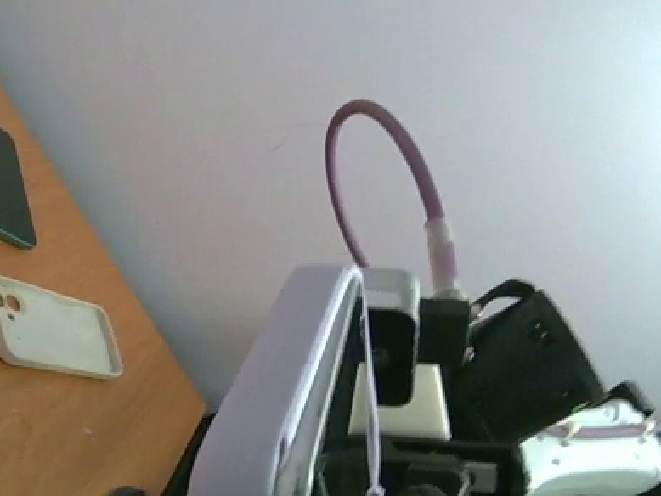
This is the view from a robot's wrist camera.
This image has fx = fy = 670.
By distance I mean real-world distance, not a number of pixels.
Euclidean distance the spot at (260, 82) to the spot at (471, 366) ... 50.2 cm.
sensor-to-spot at (466, 321) distance ... 21.7 cm.
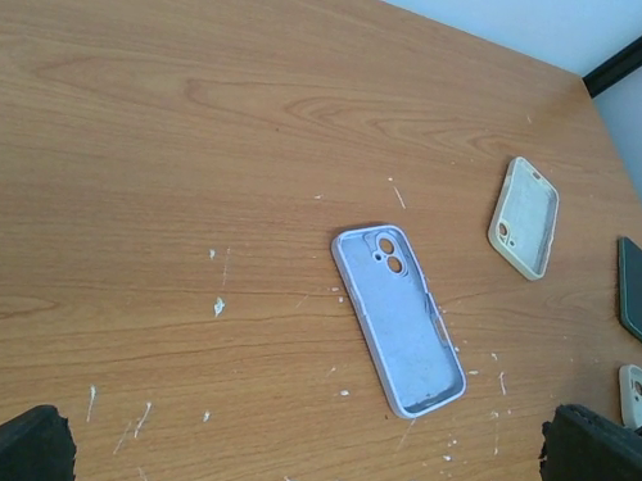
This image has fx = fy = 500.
Euclidean distance the spot at (76, 135) to the spot at (75, 372) ... 15.8 cm.
sensor-to-spot at (76, 135) distance ... 32.9 cm.
